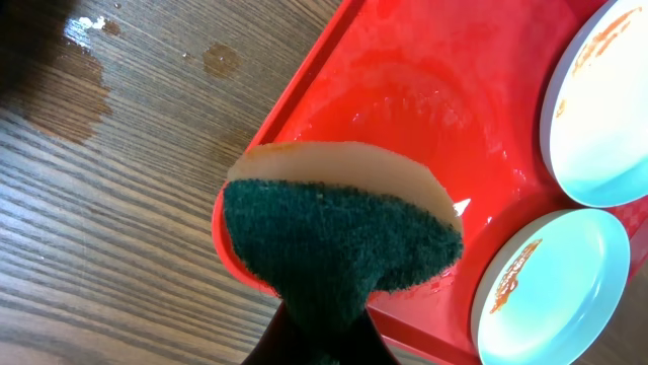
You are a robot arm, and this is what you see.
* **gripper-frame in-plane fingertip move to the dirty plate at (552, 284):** 9 in right and 6 in down
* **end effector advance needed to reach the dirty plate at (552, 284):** 7 in
